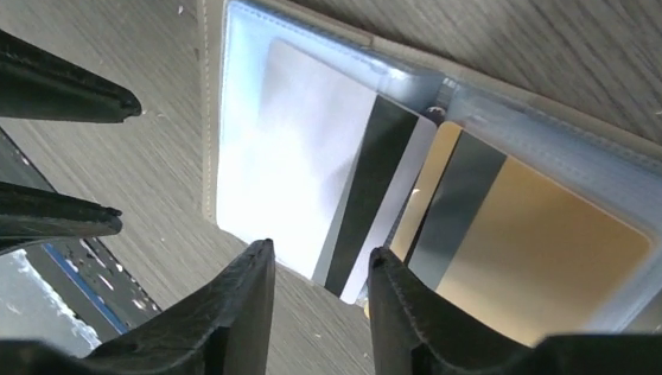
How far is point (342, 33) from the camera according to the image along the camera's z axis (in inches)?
5.38

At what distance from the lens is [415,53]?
134 mm

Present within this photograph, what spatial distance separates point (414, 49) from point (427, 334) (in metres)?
0.079

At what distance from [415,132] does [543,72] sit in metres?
0.034

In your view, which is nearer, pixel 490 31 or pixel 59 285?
pixel 490 31

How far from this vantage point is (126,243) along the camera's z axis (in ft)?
0.918

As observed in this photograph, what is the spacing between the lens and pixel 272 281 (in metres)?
0.148

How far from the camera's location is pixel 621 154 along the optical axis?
11.6cm

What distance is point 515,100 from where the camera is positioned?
0.126m

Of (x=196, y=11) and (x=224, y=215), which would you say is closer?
(x=196, y=11)

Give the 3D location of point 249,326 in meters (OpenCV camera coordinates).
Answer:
(-0.017, 0.029, 0.105)

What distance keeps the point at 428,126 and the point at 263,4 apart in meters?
0.058

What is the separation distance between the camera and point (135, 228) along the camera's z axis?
265 millimetres

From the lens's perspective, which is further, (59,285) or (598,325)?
(59,285)

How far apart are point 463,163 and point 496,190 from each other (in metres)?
0.010

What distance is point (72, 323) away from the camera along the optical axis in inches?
14.92

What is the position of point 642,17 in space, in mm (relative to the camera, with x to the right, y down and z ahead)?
(65, -35, 106)
